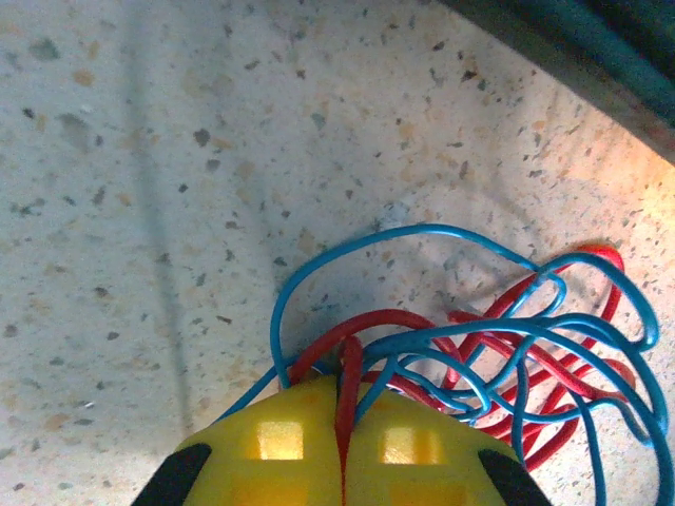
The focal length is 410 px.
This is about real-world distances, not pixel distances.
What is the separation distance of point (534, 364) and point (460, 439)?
0.072 m

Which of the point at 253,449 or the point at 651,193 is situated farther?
the point at 651,193

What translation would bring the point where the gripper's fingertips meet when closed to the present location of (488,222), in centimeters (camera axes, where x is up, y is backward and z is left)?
(4.1, -0.4, -3.5)

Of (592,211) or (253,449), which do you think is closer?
(253,449)

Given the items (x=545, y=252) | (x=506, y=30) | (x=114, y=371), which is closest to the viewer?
(x=506, y=30)

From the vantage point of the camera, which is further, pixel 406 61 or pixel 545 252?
pixel 545 252

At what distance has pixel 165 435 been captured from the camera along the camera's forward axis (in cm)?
8.2

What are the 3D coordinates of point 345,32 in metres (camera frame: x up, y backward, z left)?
(0.036, -0.067, -0.001)

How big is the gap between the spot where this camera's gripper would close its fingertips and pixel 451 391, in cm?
3.3

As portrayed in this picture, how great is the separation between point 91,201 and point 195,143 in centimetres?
1.8

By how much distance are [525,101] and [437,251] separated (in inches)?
1.47

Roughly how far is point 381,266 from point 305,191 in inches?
0.98

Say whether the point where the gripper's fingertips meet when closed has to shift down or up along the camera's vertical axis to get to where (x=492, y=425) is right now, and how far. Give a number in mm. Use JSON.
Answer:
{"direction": "down", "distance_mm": 20}

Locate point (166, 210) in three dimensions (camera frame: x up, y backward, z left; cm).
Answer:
(0.7, -6.6, 2.8)

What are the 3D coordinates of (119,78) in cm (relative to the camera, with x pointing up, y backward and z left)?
(2.4, -5.7, 3.0)

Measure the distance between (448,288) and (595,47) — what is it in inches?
2.41

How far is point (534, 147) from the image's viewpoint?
94 millimetres

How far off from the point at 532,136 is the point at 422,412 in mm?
65

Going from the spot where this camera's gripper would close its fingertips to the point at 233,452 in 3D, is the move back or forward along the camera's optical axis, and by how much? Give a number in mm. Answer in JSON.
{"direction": "back", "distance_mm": 30}

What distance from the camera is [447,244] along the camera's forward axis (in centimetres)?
9.4

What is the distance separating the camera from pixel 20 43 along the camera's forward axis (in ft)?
0.168

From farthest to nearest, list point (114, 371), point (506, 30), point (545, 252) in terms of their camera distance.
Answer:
1. point (545, 252)
2. point (114, 371)
3. point (506, 30)

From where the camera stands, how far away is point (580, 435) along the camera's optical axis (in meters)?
0.162

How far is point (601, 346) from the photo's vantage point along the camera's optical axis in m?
0.141

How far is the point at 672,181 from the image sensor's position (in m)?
0.123

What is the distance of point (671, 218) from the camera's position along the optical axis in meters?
0.130

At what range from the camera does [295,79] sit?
6.7 cm
